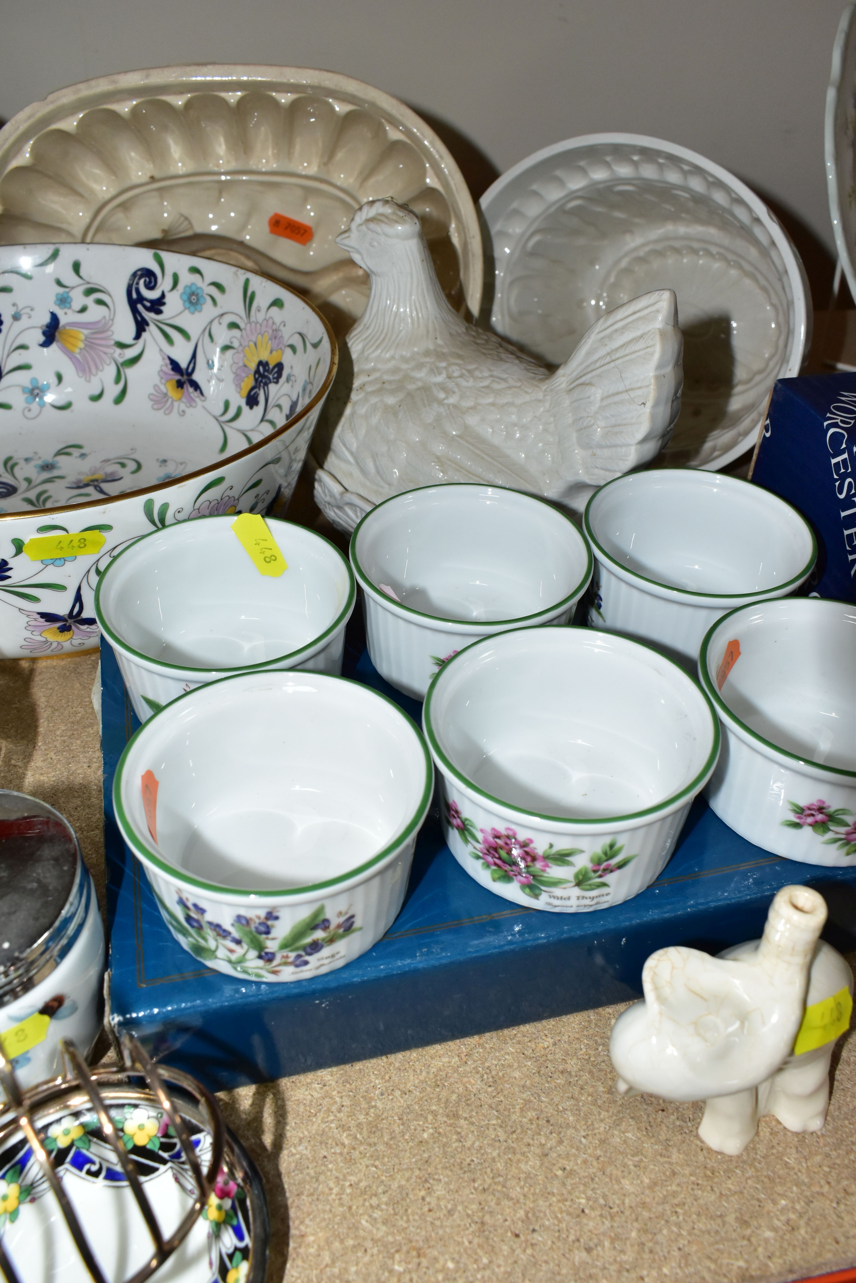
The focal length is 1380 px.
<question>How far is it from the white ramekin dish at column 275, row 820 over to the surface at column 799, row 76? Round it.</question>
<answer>Estimated: 51 cm.</answer>
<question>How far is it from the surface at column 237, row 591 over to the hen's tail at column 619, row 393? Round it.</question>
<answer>Estimated: 15 cm.</answer>
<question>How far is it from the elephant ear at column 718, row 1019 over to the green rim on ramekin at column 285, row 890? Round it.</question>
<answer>Estimated: 12 cm.</answer>
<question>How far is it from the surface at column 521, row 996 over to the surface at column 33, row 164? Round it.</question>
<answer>Estimated: 41 cm.</answer>
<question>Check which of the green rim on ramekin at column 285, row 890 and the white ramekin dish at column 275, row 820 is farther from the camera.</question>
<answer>The white ramekin dish.</answer>
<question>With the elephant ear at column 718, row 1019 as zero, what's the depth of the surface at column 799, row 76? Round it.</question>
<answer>The surface at column 799, row 76 sits 34 cm further back.</answer>
